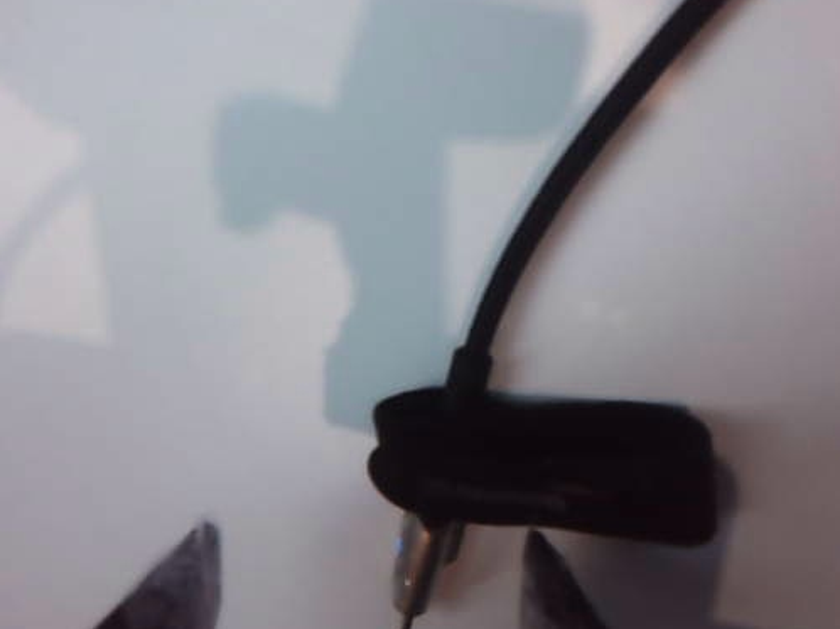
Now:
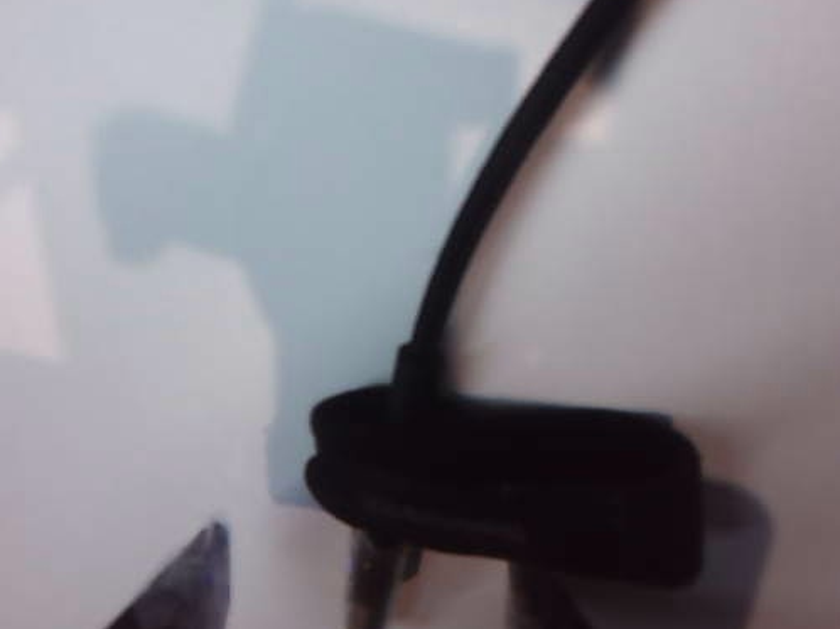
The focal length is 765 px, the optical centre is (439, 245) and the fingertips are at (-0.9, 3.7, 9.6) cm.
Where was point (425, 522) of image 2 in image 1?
[476, 497]
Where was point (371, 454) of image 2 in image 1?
[427, 440]
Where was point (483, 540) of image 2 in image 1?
[525, 512]
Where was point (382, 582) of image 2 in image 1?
[428, 562]
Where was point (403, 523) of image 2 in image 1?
[456, 500]
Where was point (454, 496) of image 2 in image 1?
[498, 476]
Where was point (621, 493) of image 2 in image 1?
[642, 467]
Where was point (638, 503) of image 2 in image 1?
[655, 475]
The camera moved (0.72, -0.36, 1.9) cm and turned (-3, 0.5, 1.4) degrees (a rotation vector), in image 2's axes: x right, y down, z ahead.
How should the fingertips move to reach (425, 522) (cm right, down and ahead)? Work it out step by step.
Same point in image 1: (476, 497)
Lens distortion: small
Corrected for the turn = (476, 497) rotated by (3, -0.5, -1.4) degrees = (474, 452)
Shift in y = 452 - 522 = -70 px
Pixels from centre = 452 - 245 = 207 px
Depth = (focal length * move down - pixels from centre * move ahead) / shift = (765 * (-0.36) - 207 * 1.9) / (-70) = (-275.4 - 393.3) / (-70) = -668.7 / (-70) = 9.6 cm
Right of the camera = (x - centre x) * depth / focal length = (425 - 439) * 9.6 / 765 = -0.2 cm
Down from the camera = (y - centre y) * depth / focal length = (522 - 245) * 9.6 / 765 = 3.5 cm
Offset = (right, down, depth) - fingertips = (-0.2, 3.5, 9.6) - (-0.9, 3.7, 9.6) = (0.7, -0.2, 0.0) cm
Between the fingers? yes
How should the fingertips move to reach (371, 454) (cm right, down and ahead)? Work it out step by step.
Same point in image 1: (427, 440)
Lens distortion: small
Corrected for the turn = (427, 440) rotated by (3, -0.5, -1.4) degrees = (425, 398)
Shift in y = 398 - 454 = -56 px
Pixels from centre = 398 - 245 = 153 px
Depth = (focal length * move down - pixels from centre * move ahead) / shift = (765 * (-0.36) - 153 * 1.9) / (-56) = (-275.4 - 290.7) / (-56) = -566.1 / (-56) = 10.1 cm
Right of the camera = (x - centre x) * depth / focal length = (371 - 439) * 10.1 / 765 = -0.9 cm
Down from the camera = (y - centre y) * depth / focal length = (454 - 245) * 10.1 / 765 = 2.8 cm
Offset = (right, down, depth) - fingertips = (-0.9, 2.8, 10.1) - (-0.9, 3.7, 9.6) = (0.0, -0.9, 0.5) cm
Between the fingers? maybe
